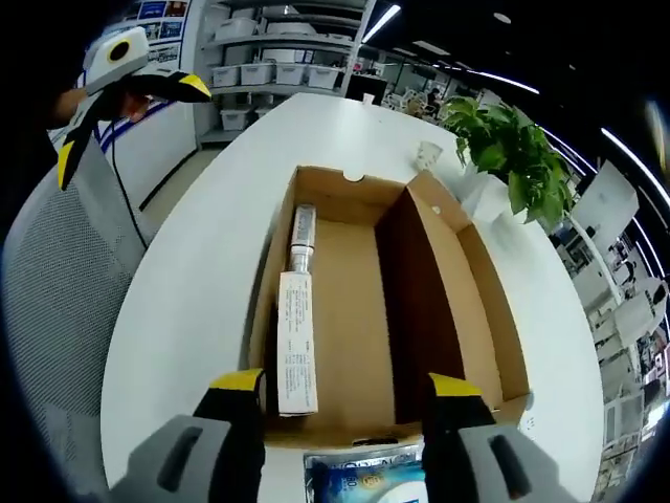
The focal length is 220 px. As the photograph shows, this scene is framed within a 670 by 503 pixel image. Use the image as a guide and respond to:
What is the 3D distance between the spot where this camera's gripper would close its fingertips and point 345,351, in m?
0.097

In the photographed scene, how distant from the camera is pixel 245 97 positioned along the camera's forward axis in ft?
5.973

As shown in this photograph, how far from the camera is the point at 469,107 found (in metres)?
0.349

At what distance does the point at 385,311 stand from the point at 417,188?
18.0 centimetres

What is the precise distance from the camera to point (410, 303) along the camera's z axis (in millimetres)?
233

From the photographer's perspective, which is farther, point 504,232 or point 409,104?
point 409,104

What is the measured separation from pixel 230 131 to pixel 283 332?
257.3 cm

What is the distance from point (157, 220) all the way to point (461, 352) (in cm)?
179.8

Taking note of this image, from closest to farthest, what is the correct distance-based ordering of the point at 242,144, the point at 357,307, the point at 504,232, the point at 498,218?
1. the point at 357,307
2. the point at 242,144
3. the point at 504,232
4. the point at 498,218

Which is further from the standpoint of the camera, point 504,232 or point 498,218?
point 498,218

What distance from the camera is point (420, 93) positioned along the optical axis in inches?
167.79

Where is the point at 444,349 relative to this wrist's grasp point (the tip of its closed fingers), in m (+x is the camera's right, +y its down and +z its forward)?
(0.075, 0.012, 0.040)

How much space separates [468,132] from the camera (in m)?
0.383

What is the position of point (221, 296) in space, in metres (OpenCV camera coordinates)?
(-0.141, 0.028, 0.224)

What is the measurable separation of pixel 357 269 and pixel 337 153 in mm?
364

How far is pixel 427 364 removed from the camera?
184mm

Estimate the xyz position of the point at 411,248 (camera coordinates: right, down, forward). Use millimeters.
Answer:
(79, -26, 250)

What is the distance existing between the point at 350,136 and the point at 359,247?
48.4 cm

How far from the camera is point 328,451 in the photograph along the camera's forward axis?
0.514ft

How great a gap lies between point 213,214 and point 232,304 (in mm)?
165

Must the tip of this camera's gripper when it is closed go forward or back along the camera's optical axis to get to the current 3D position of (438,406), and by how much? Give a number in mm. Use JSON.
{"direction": "back", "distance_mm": 55}

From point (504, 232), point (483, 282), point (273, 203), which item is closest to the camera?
point (483, 282)

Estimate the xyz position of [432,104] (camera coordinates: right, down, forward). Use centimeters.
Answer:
(239.7, -452.4, 435.6)

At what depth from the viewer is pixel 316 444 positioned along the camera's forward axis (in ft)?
0.321

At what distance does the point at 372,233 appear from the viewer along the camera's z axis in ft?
1.108

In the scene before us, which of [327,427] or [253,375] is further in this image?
[327,427]

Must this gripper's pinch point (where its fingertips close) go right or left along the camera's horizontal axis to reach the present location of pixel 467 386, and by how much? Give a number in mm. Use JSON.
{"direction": "right", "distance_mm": 48}
